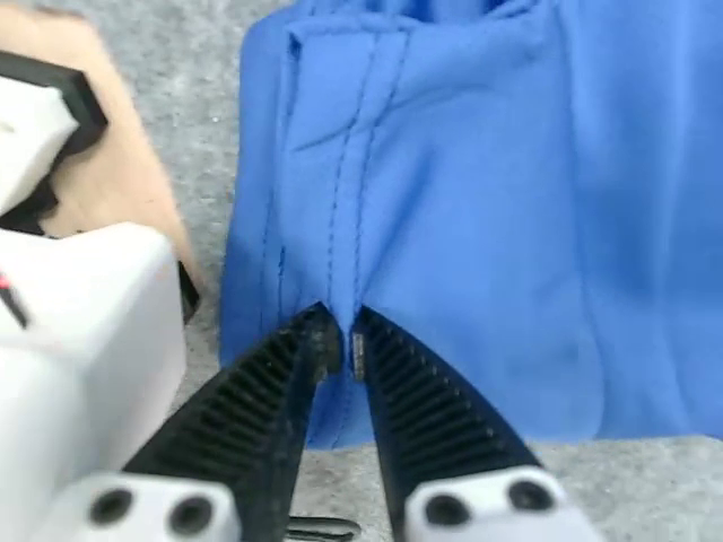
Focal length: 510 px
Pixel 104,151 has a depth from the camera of 13.2 centimetres.
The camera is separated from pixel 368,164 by 12.4 centimetres.
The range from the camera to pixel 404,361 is 10.9 centimetres.
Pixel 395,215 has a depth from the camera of 13.1 centimetres.
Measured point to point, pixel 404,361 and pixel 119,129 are 9.0 centimetres apart.
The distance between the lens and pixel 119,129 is 12.8 centimetres.
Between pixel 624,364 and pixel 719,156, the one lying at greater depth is pixel 624,364.
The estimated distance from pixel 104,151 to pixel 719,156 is 15.4 centimetres.
